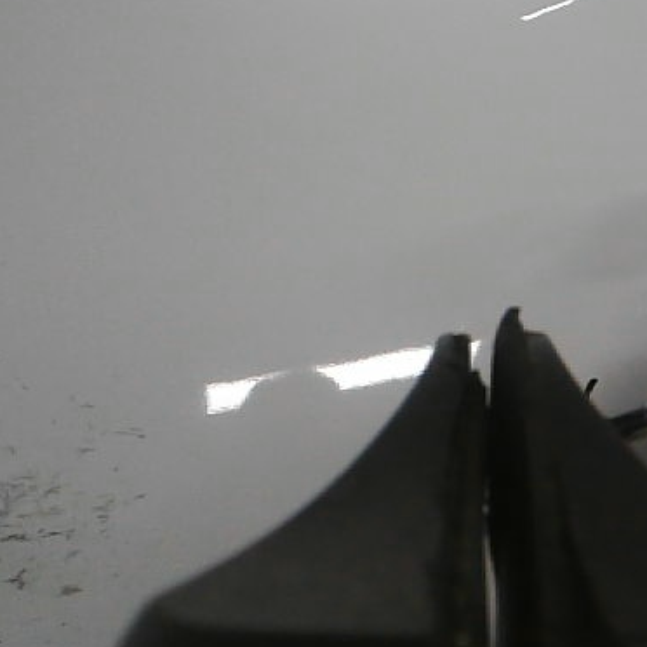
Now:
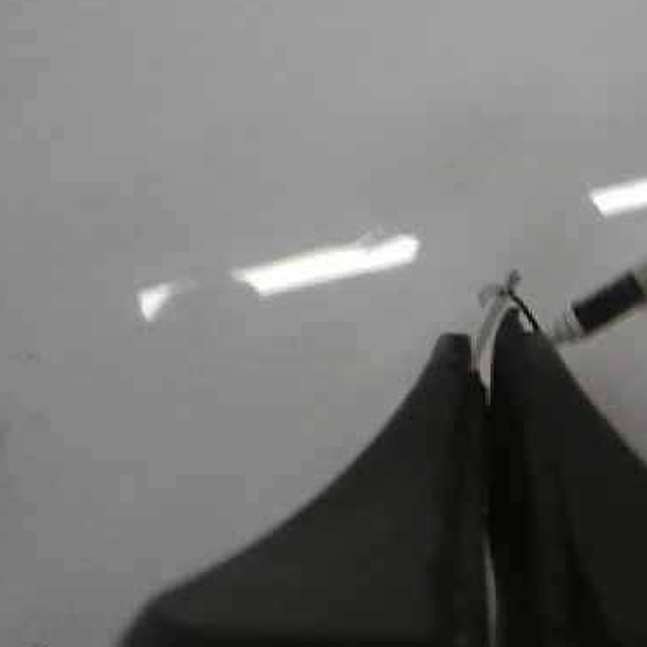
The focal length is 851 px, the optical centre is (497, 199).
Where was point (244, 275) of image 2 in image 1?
[327, 368]
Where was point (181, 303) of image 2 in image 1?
[270, 391]
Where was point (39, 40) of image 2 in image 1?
[159, 139]
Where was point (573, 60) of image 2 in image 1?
out of view
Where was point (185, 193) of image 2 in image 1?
[281, 282]
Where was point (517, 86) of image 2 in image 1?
[595, 183]
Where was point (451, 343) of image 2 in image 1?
on the gripper
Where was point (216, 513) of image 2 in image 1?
hidden
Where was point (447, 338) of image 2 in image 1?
on the gripper
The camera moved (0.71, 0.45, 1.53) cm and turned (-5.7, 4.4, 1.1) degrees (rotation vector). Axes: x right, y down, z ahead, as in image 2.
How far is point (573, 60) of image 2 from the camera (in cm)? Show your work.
Same point in image 1: out of view, so can't triangulate
Estimated depth ≈ 48.5 cm
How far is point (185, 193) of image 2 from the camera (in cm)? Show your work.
Same point in image 1: (281, 282)
Lens distortion: small
With the camera's turn undone = (281, 282) rotated by (5.7, -4.4, -1.1) degrees = (212, 203)
Parallax in x = 212 - 185 = 27 px
Pixels from centre = 212 - 497 = -285 px
Depth = (focal length · move right - pixels from centre · move ahead) / parallax = (851 · 0.71 - (-285) · 1.53) / 27 = (604.21 - (-436.05)) / 27 = 1040.26 / 27 = 38.5 cm
